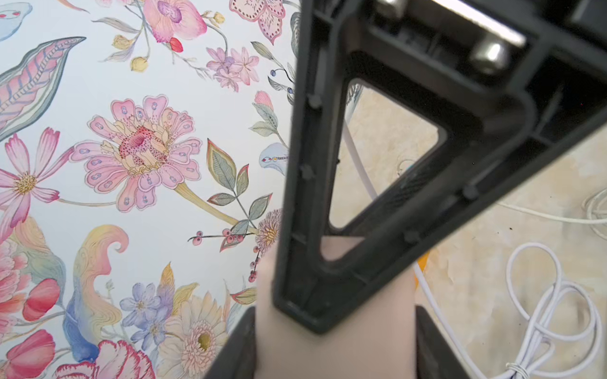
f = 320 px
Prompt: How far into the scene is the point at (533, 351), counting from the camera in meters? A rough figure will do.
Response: 0.29 meters

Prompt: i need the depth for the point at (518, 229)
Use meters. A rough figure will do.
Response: 0.35 meters

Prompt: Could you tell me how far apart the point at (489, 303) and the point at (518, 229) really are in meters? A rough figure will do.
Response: 0.08 meters

